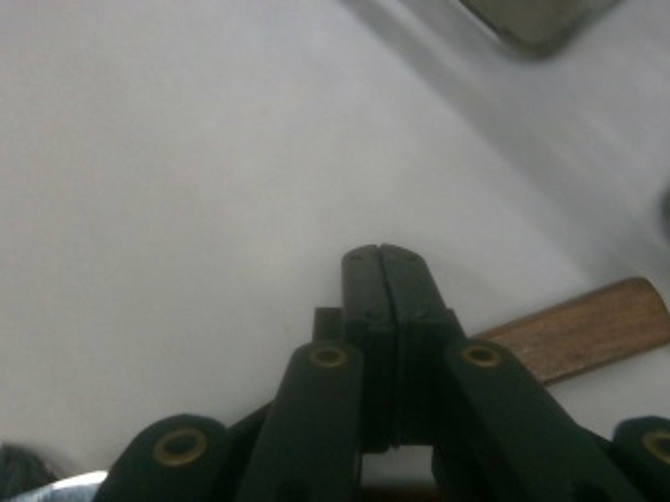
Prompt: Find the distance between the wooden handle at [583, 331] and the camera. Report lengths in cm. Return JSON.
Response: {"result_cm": 10.3}

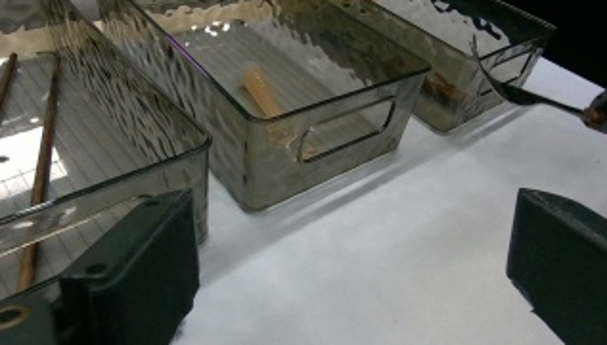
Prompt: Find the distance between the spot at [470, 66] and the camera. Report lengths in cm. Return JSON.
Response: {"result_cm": 32.4}

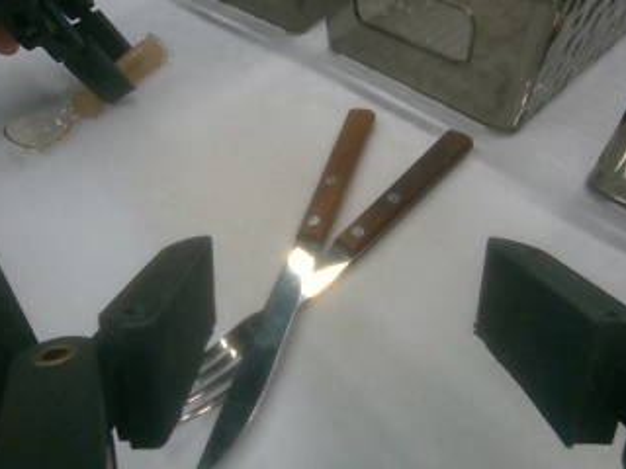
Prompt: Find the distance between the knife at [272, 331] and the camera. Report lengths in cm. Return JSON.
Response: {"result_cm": 17.7}

